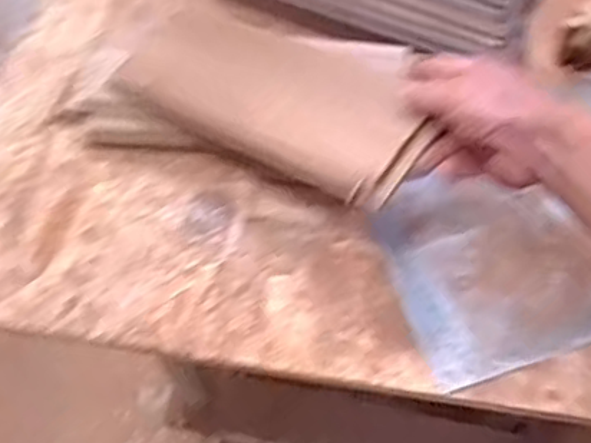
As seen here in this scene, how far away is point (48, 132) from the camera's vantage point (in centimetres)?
74.8

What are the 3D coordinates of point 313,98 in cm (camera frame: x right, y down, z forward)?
(1.4, -9.5, 63.0)

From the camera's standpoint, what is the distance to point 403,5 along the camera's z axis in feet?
2.486

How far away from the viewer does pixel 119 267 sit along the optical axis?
2.226 feet

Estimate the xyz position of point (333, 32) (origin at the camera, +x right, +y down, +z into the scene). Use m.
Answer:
(0.037, -0.181, 0.775)

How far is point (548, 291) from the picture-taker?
64.1 cm

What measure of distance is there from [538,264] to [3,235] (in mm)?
436

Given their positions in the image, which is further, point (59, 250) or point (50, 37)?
point (50, 37)

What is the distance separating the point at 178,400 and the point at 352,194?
2.196 ft

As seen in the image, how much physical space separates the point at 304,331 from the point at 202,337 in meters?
0.079

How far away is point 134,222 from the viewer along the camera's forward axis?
698 mm

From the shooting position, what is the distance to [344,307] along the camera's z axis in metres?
0.642

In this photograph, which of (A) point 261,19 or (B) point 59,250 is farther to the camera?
(A) point 261,19

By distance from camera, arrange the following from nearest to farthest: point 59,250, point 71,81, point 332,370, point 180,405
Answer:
point 332,370 → point 59,250 → point 71,81 → point 180,405

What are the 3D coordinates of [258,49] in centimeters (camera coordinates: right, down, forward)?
(-3.0, -14.3, 67.8)

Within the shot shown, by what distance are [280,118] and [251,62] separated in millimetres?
70

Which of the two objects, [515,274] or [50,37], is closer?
[515,274]

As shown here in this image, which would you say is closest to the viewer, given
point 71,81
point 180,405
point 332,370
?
point 332,370

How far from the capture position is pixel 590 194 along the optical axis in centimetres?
46.2

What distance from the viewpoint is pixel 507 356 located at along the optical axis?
0.609 meters

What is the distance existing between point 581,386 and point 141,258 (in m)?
0.357

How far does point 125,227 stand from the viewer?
27.45 inches

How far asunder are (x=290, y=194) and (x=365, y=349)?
152 mm
